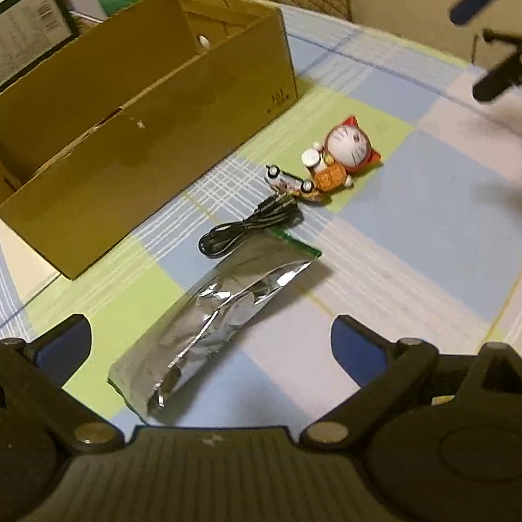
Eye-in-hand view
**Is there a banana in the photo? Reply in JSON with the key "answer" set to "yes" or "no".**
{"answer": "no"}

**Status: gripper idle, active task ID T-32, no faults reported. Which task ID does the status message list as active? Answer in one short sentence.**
The active task ID is T-32.

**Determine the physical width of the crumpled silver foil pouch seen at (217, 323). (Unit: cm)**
4.6

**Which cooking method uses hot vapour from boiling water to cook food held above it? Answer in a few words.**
Steaming

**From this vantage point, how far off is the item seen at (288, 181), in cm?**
35.7

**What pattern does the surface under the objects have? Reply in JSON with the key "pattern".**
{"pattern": "plaid"}

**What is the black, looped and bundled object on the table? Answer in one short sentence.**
It is a coiled black cable.

